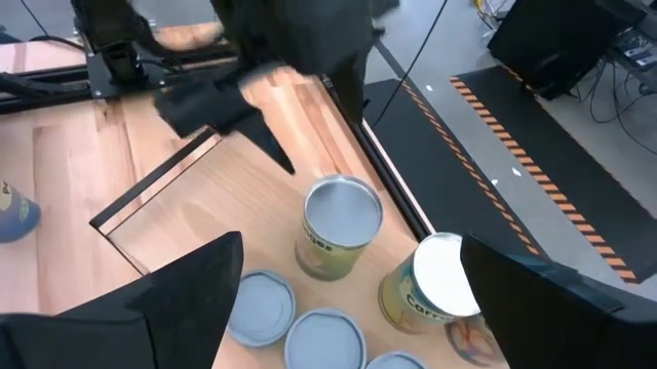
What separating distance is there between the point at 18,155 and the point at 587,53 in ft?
8.26

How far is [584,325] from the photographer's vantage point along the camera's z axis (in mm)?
63

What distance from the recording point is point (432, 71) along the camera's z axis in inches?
86.39

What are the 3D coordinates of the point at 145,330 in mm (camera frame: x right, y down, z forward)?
(-31, 25, 57)

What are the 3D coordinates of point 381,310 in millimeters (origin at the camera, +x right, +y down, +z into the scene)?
(57, 127, 339)

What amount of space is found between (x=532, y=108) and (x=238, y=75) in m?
2.42

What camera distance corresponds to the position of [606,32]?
1.79 metres

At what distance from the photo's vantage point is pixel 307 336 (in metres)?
0.27

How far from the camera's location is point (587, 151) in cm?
200.4

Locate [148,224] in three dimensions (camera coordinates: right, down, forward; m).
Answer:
(-0.186, 0.041, 0.347)

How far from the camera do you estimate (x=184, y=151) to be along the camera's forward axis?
14.15 inches

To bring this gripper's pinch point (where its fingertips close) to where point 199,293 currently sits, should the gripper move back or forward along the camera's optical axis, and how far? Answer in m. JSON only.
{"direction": "back", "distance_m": 0.034}

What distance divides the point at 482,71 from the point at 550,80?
16.21 inches

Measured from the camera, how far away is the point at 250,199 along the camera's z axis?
1.251ft

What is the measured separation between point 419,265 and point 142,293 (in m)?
0.23

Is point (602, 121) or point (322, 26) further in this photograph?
point (602, 121)

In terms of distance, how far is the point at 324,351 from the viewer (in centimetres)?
26.2

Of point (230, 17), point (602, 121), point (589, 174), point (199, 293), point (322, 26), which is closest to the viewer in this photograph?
point (199, 293)

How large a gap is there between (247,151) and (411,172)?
1.40 metres

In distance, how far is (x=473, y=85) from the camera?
2168 mm

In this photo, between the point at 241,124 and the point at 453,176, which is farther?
the point at 453,176

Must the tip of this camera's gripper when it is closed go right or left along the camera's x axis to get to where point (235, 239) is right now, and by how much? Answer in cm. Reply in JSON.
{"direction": "left", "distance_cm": 3.8}

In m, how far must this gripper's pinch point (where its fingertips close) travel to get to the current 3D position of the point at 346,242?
0.16

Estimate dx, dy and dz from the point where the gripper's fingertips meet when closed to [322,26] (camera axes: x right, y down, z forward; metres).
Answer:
(-0.012, -0.094, 0.047)

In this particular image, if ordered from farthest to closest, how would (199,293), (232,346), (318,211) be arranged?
(232,346)
(318,211)
(199,293)

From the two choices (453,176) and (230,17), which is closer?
(230,17)

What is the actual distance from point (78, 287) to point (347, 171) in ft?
1.43
